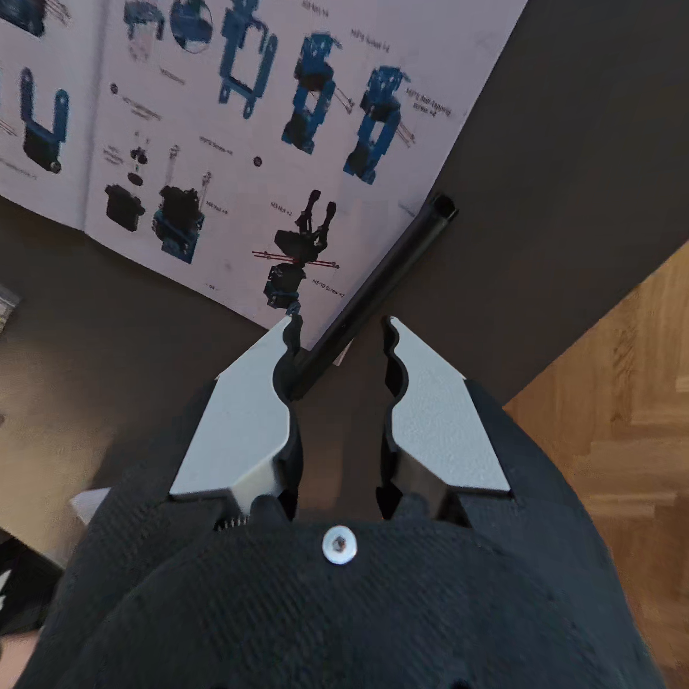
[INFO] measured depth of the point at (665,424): 114.5cm
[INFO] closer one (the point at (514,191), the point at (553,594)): The point at (553,594)
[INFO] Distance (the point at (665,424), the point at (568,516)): 166.3cm
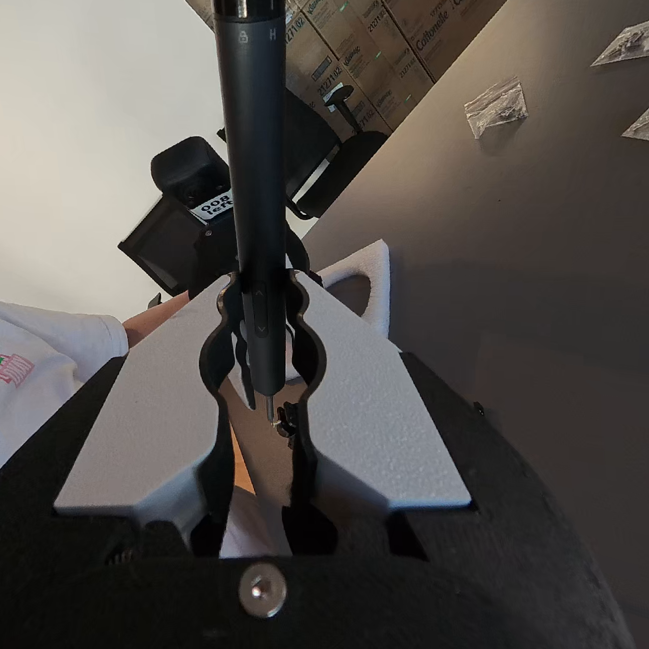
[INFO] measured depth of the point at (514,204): 32.3cm
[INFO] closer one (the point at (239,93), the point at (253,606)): The point at (253,606)
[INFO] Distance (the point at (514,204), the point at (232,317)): 27.4cm
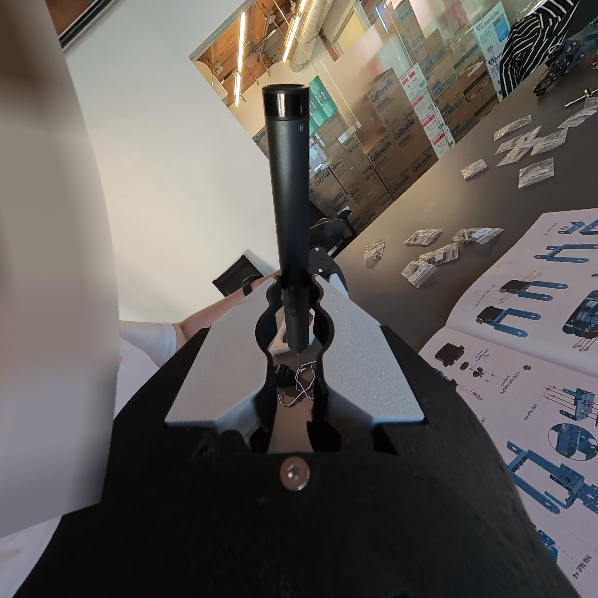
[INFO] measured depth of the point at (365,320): 9.7cm
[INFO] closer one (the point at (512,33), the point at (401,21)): The point at (512,33)
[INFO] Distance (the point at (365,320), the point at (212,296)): 269.1cm
